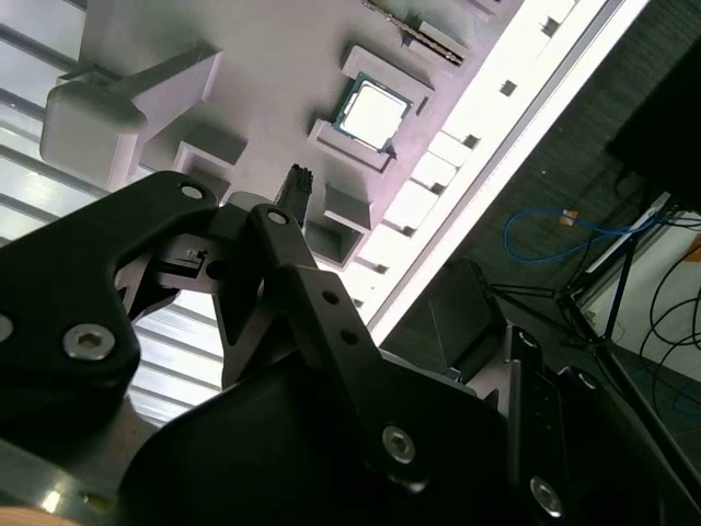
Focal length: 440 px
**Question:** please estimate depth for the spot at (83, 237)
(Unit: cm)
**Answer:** 7.9 centimeters

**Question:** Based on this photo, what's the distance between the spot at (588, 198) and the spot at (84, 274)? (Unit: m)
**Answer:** 1.405 meters

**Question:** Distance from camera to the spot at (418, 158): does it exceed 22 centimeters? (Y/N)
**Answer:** Y

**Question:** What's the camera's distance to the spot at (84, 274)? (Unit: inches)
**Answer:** 2.8 inches

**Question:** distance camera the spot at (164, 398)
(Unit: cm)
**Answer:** 43.8 centimeters

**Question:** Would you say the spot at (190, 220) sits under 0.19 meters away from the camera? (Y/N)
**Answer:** Y

